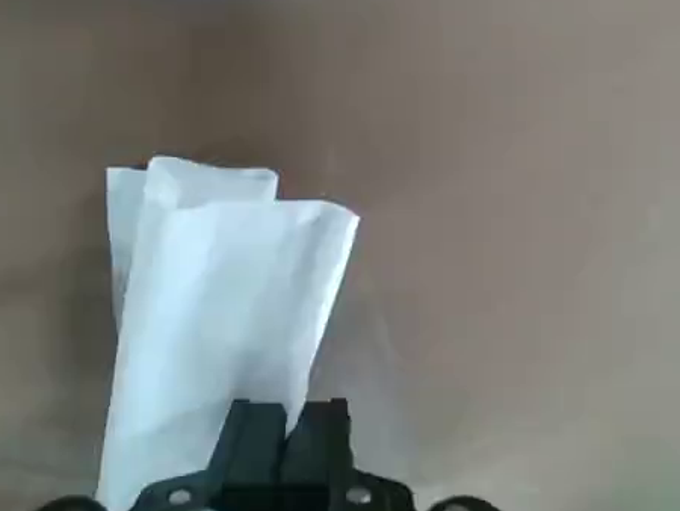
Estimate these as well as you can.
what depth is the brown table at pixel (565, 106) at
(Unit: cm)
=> The brown table at pixel (565, 106) sits about 16.4 cm away.
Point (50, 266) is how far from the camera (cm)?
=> Roughly 15.1 cm from the viewpoint.
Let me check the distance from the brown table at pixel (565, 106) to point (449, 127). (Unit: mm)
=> roughly 35 mm
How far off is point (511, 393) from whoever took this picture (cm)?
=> 23.0 cm, roughly.
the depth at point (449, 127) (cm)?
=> Looks like 15.8 cm.
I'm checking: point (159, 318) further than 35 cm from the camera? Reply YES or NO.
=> NO
